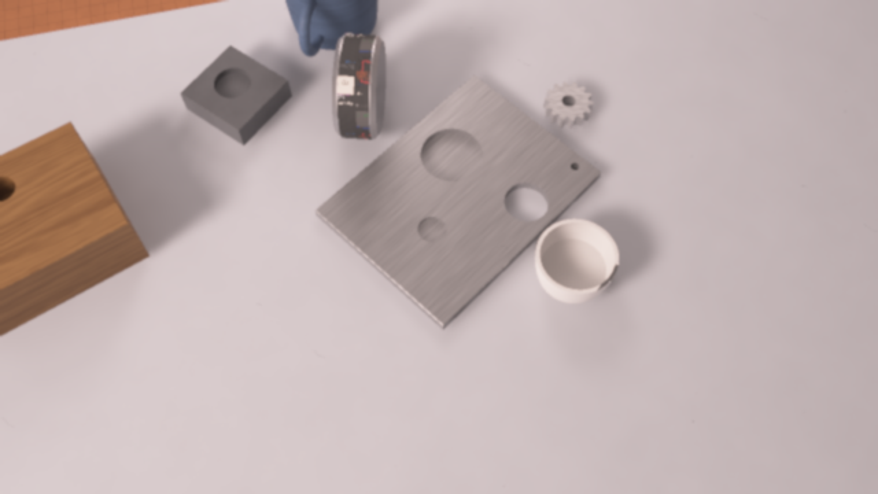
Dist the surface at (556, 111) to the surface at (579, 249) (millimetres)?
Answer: 129 mm
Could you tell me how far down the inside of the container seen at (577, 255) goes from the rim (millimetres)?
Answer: 23 mm
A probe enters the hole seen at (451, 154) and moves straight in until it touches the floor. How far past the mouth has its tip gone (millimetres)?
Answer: 7 mm
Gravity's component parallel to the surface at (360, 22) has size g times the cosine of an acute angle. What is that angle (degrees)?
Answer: 4°
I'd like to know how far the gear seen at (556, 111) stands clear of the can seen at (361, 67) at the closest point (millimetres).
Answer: 138 mm
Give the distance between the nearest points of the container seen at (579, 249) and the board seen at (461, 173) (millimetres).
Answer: 9 mm
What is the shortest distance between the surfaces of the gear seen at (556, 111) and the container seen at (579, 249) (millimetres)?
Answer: 105 mm
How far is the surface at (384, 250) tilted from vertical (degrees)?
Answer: 90°
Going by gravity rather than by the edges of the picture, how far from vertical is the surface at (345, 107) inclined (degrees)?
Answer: 30°
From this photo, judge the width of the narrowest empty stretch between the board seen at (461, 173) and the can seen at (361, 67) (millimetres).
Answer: 13 mm
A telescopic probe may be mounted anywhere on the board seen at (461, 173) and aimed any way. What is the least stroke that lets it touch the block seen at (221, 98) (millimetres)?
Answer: 95 mm
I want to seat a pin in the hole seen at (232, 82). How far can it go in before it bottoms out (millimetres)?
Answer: 7 mm
